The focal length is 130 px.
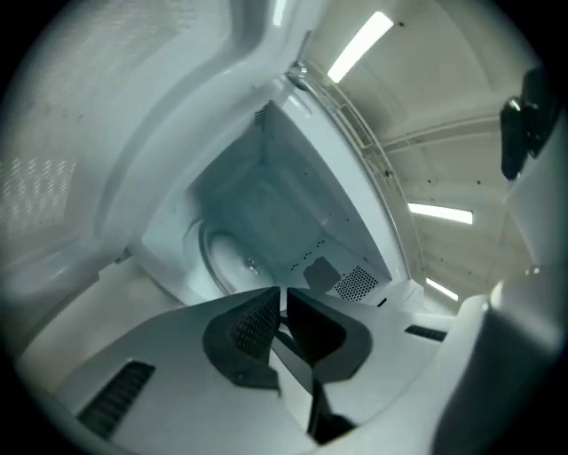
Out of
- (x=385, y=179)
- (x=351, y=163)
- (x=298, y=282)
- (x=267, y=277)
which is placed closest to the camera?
(x=351, y=163)

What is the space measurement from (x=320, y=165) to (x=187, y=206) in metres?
0.20

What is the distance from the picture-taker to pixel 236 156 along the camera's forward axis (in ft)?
0.67

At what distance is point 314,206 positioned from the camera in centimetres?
33.1

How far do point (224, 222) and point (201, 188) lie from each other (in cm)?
12.1

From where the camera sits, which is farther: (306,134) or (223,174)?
(223,174)

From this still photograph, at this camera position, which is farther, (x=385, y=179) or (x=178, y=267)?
(x=385, y=179)

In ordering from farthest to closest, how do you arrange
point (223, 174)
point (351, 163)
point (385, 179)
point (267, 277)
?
point (385, 179) > point (267, 277) > point (223, 174) > point (351, 163)

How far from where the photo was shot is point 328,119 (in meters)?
0.10

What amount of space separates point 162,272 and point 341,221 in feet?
0.96

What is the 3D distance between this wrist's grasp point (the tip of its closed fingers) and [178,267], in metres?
0.12

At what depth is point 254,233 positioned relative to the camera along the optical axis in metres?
0.39

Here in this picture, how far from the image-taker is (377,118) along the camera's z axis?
5.772ft

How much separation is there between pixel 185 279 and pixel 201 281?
2.3 cm

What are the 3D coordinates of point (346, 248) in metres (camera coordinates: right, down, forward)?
(0.148, 0.053, 0.294)

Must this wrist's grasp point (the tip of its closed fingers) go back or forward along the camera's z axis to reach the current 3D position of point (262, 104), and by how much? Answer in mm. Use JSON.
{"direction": "back", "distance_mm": 22}

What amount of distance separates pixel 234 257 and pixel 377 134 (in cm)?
325.7

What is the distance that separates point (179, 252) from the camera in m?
0.14

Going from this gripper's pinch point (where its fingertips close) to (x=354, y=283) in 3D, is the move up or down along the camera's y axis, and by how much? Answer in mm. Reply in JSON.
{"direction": "down", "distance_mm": 53}

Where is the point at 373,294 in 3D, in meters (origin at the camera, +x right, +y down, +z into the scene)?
(0.146, 0.111, 0.179)

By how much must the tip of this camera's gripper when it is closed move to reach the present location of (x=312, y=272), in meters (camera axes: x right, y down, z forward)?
(0.068, 0.065, 0.216)

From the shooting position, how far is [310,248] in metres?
0.40

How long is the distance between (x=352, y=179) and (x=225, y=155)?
0.548 ft

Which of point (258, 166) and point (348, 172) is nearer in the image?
point (348, 172)

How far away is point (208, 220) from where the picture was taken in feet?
0.82

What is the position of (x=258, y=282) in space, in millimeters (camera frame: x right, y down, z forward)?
(-48, 112, 252)

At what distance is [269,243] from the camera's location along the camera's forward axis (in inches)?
15.80
